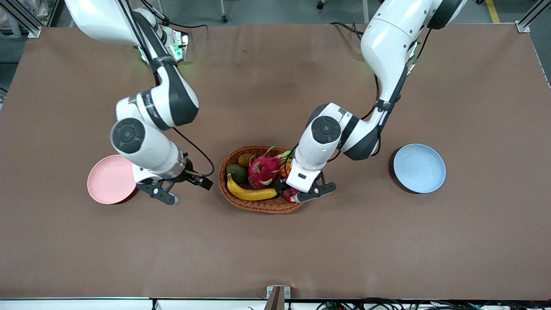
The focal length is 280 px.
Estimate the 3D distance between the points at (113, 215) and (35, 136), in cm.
51.0
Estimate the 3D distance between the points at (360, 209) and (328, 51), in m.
0.73
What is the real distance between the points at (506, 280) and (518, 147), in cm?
52.5
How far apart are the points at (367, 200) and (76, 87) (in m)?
1.34
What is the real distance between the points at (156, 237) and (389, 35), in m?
0.98
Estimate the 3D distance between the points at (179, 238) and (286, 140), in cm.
55.4
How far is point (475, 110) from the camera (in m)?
1.21
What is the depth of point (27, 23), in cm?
132.9
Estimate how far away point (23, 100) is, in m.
1.25
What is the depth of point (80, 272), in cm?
99.8
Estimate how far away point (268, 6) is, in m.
2.50
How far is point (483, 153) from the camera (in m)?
1.13
